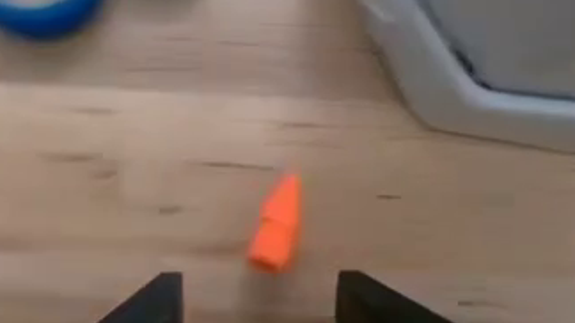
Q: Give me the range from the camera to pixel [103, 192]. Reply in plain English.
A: From the lens, pixel [103, 192] is about 0.152 meters away.
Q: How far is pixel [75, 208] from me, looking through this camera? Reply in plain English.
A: From the lens, pixel [75, 208] is about 0.149 meters away.
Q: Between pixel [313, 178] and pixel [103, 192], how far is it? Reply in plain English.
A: Taking depth into account, pixel [103, 192] and pixel [313, 178] are 0.057 meters apart.
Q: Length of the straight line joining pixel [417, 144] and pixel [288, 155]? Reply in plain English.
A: The estimated distance from pixel [288, 155] to pixel [417, 144] is 0.036 meters.
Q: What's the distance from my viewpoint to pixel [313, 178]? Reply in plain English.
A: The depth at pixel [313, 178] is 0.160 meters.
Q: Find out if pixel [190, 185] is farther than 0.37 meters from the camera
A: Nope
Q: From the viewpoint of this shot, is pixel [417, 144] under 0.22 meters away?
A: Yep
